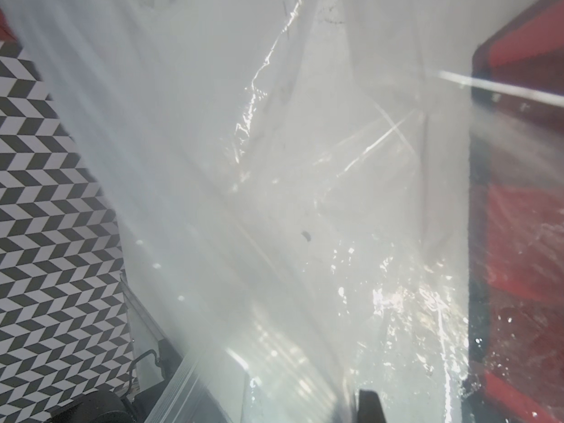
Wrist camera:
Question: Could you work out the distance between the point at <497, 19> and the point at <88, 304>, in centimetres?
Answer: Estimated: 77.5 centimetres.

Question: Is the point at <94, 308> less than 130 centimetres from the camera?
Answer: yes

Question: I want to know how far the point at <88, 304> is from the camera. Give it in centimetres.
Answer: Roughly 67.2 centimetres.

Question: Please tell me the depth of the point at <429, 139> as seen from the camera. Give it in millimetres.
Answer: About 128 millimetres from the camera.

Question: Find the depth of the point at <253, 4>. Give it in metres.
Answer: Depth: 0.189 metres.

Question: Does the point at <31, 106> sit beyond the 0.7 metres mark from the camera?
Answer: no

